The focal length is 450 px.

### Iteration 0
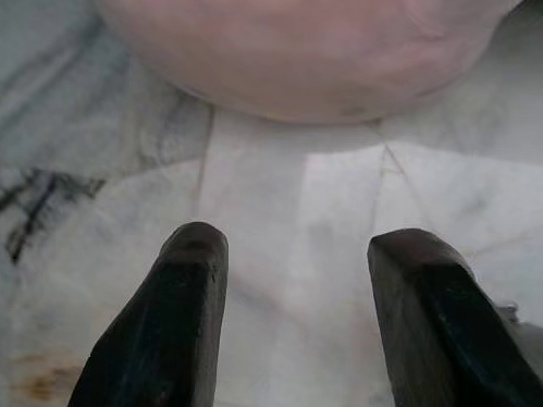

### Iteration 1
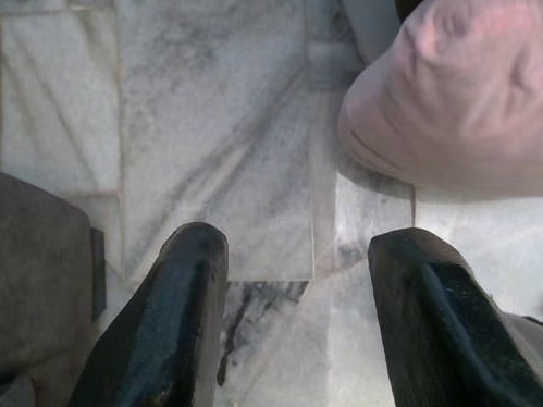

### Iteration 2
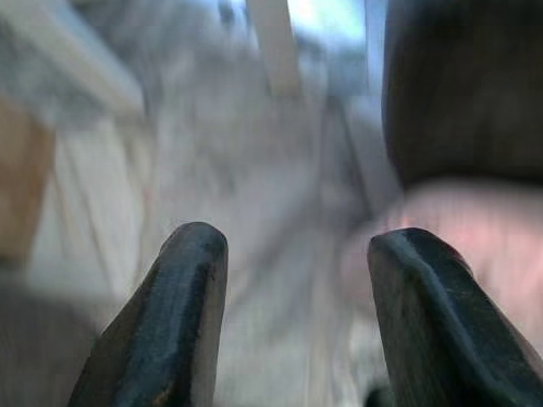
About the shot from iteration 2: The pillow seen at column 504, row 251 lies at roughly 32.6 centimetres from the camera.
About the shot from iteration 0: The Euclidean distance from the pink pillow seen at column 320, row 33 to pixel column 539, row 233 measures 44.2 centimetres.
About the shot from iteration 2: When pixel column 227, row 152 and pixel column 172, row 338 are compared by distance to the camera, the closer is pixel column 172, row 338.
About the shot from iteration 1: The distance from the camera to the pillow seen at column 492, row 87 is 30.3 centimetres.
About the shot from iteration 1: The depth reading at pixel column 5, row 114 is 69.5 centimetres.
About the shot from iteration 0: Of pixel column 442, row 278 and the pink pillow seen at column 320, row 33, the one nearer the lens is pixel column 442, row 278.
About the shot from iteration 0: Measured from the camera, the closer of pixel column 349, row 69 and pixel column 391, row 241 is pixel column 391, row 241.
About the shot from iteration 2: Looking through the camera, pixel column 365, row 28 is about 75.0 centimetres away.
